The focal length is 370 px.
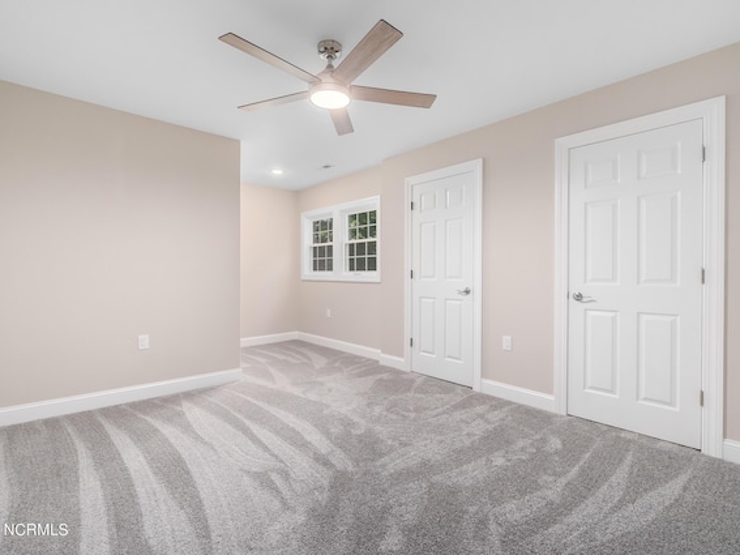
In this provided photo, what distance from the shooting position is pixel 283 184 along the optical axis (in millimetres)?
5852

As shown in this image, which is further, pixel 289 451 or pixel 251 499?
pixel 289 451

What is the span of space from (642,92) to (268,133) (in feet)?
10.3

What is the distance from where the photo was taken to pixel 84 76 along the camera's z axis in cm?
262

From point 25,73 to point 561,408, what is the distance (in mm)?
4707

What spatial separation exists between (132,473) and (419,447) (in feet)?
5.53

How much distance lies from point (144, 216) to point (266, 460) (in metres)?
2.45

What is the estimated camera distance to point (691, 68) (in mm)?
2378

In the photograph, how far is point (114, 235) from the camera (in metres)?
3.16

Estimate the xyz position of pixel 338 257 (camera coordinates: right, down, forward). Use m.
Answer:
(-0.48, -0.30, 5.57)

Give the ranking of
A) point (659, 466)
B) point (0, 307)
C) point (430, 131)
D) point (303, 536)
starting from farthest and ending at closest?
point (430, 131)
point (0, 307)
point (659, 466)
point (303, 536)

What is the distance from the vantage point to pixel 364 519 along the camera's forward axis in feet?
5.52

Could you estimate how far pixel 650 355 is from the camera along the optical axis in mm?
2554

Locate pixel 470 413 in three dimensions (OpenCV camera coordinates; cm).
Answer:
(82, 110, 299)

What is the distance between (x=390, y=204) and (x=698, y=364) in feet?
10.3

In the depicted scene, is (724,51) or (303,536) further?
(724,51)

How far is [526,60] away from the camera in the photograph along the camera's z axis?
2413 mm

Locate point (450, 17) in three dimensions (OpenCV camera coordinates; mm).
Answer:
(442, -1421, 2008)

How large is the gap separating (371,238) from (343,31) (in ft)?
10.1

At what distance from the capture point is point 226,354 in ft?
12.6

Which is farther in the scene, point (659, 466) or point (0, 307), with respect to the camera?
point (0, 307)

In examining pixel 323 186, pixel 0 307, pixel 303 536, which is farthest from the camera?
pixel 323 186

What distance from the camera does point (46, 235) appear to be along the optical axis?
2861 mm
